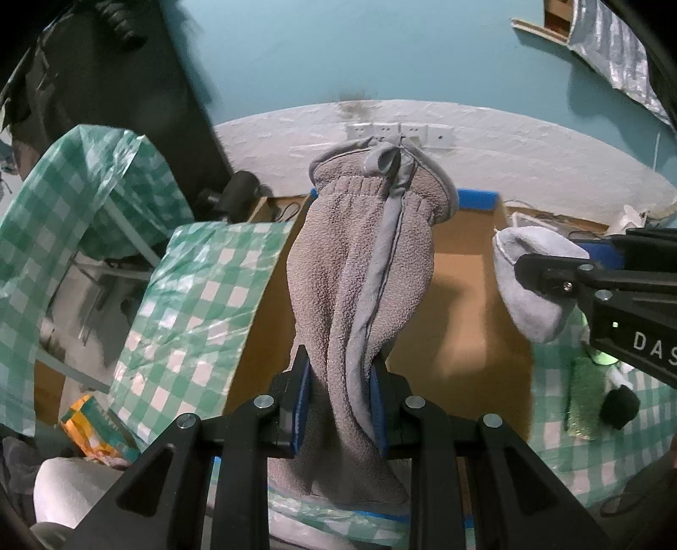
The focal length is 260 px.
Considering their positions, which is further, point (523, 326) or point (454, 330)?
point (454, 330)

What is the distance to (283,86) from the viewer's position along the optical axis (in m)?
0.620

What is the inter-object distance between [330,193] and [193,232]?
1.423ft

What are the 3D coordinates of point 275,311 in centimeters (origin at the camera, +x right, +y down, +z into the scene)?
(-6.1, 2.6, 25.0)

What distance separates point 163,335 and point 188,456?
40.2 cm

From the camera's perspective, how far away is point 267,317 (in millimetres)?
238

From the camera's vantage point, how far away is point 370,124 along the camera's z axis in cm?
69.8

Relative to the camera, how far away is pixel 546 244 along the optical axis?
0.335ft

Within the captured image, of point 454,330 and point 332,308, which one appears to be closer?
point 332,308

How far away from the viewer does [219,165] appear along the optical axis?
0.861 metres

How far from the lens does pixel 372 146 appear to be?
0.119 metres

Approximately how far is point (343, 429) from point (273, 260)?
0.341 metres

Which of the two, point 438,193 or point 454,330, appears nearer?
point 438,193

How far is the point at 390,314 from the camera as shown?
0.356 ft

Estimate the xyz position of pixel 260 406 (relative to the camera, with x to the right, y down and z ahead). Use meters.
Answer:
(-0.024, 0.039, 0.074)

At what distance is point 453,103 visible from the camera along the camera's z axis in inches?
22.25

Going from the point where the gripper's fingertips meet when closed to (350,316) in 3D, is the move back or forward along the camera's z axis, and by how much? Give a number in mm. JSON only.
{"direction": "back", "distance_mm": 25}

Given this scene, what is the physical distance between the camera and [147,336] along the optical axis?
0.357 m

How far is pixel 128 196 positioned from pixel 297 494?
0.571 meters

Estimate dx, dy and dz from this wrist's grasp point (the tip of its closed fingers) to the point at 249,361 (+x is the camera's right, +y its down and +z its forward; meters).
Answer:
(-0.076, 0.033, 0.082)

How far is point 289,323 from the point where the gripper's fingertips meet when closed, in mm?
152

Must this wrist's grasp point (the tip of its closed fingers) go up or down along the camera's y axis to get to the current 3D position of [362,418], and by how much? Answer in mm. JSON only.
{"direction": "down", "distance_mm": 18}

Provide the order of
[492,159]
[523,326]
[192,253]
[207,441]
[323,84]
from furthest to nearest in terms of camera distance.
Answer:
[492,159]
[323,84]
[192,253]
[523,326]
[207,441]

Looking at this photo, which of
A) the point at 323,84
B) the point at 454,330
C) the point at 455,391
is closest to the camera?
the point at 455,391

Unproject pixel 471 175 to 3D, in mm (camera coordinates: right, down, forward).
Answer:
(470, -383, 760)

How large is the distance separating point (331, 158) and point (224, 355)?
1.017 feet

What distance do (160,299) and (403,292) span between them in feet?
1.480
